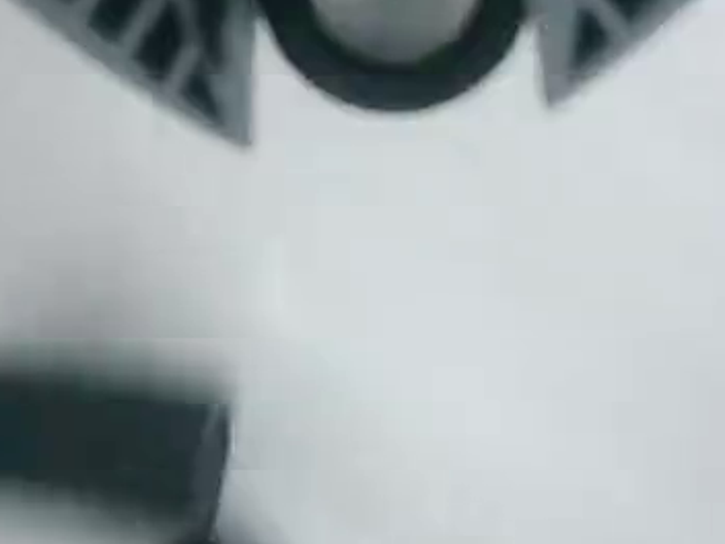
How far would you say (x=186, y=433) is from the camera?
0.724 feet

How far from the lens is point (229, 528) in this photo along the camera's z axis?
0.243 metres

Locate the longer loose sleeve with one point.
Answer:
(83, 433)

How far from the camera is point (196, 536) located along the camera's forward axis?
24.0 cm

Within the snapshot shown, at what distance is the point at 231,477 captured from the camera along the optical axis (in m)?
0.246
